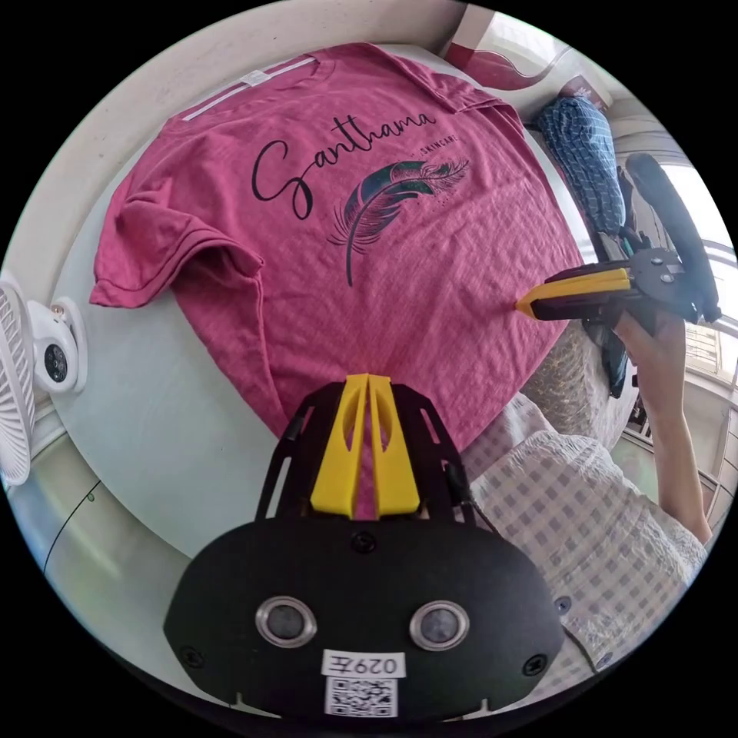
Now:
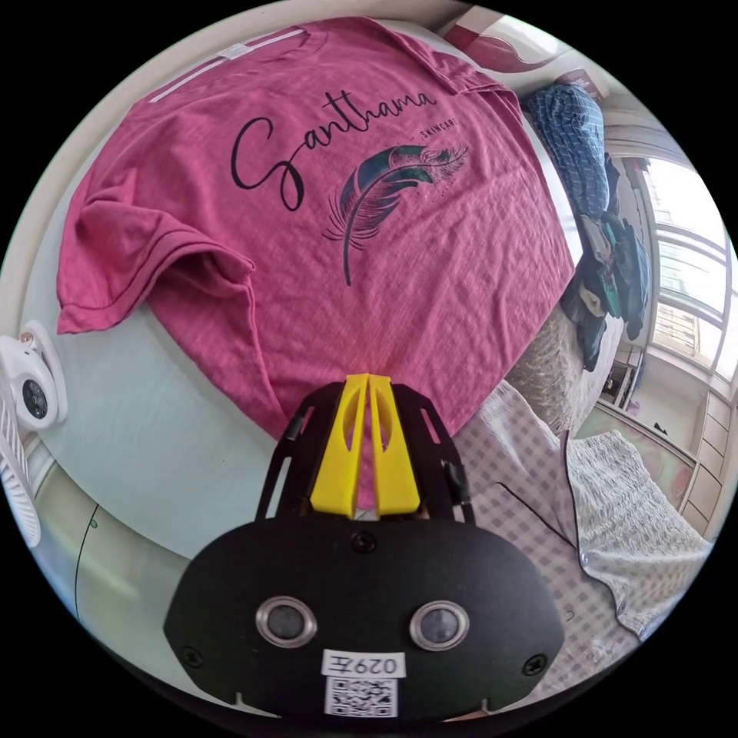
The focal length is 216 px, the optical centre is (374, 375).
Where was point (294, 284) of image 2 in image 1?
[300, 282]
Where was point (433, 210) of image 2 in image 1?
[434, 218]
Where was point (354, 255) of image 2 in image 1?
[356, 258]
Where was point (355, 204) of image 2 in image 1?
[358, 213]
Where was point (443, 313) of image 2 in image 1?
[447, 317]
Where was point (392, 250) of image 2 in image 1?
[392, 254]
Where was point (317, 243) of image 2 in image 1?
[322, 247]
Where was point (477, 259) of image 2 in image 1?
[481, 265]
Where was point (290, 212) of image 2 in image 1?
[300, 220]
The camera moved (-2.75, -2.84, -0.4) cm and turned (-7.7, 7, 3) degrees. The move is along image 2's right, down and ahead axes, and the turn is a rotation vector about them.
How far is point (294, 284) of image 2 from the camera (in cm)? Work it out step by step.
In image 1: (300, 282)
Lens distortion: too large to triangulate
Depth by eye: about 16.2 cm
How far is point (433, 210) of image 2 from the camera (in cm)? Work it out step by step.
In image 1: (434, 218)
Lens distortion: too large to triangulate
Depth by eye: about 17.6 cm
